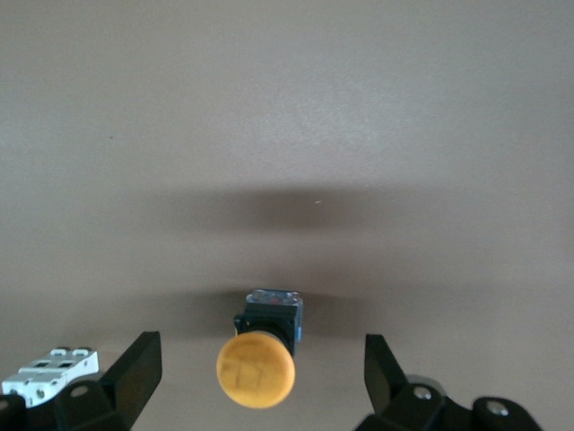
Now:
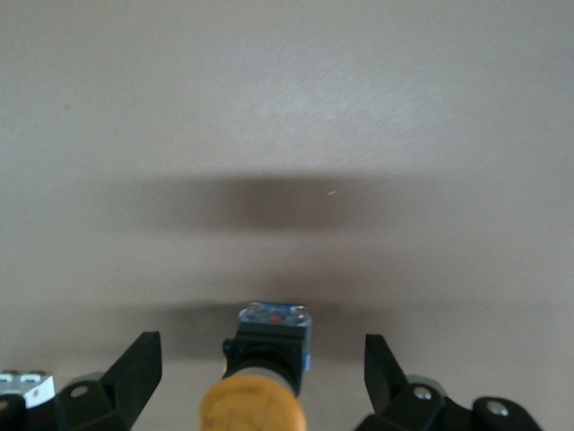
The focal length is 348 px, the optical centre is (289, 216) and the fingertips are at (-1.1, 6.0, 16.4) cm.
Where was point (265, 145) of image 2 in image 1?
[265, 166]
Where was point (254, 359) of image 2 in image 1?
[258, 326]
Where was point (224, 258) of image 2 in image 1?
[234, 254]
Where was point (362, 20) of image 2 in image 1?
[339, 69]
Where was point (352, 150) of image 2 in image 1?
[333, 168]
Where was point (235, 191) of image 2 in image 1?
[242, 202]
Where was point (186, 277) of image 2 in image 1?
[205, 269]
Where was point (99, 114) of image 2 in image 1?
[136, 143]
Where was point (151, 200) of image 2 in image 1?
[176, 209]
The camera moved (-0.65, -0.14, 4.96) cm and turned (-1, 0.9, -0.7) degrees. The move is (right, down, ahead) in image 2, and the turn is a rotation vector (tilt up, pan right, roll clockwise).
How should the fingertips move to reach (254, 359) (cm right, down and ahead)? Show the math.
Same point in image 1: (258, 326)
Lens distortion: small
Without the rotation = (258, 326) rotated by (1, -0.9, 0.7) degrees = (251, 319)
Disparity in y = 319 - 359 = -40 px
Pixels from centre = 319 - 216 = 103 px
Depth = (focal length * move down - pixels from centre * move ahead) / disparity = (348 * (-0.14) - 103 * 4.96) / (-40) = (-48.72 - 510.88) / (-40) = -559.6 / (-40) = 14.0 cm
Right of the camera = (x - centre x) * depth / focal length = (254 - 289) * 14.0 / 348 = -1.4 cm
Down from the camera = (y - centre y) * depth / focal length = (359 - 216) * 14.0 / 348 = 5.8 cm
Offset = (right, down, depth) - fingertips = (-1.4, 5.8, 14.0) - (-1.1, 6.0, 16.4) = (-0.3, -0.2, -2.4) cm
Would closing now pinch that exact spot? yes
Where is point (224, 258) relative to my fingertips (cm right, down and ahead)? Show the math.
Same point in image 1: (234, 254)
Lens distortion: small
Without the rotation = (234, 254) rotated by (1, -0.9, 0.7) degrees = (228, 247)
Disparity in y = 247 - 258 = -11 px
Pixels from centre = 247 - 216 = 31 px
Depth = (focal length * move down - pixels from centre * move ahead) / disparity = (348 * (-0.14) - 31 * 4.96) / (-11) = (-48.72 - 153.76) / (-11) = -202.48 / (-11) = 18.4 cm
Right of the camera = (x - centre x) * depth / focal length = (224 - 289) * 18.4 / 348 = -3.4 cm
Down from the camera = (y - centre y) * depth / focal length = (258 - 216) * 18.4 / 348 = 2.2 cm
Offset = (right, down, depth) - fingertips = (-3.4, 2.2, 18.4) - (-1.1, 6.0, 16.4) = (-2.3, -3.8, 2.0) cm
Would closing now pinch that exact spot? no
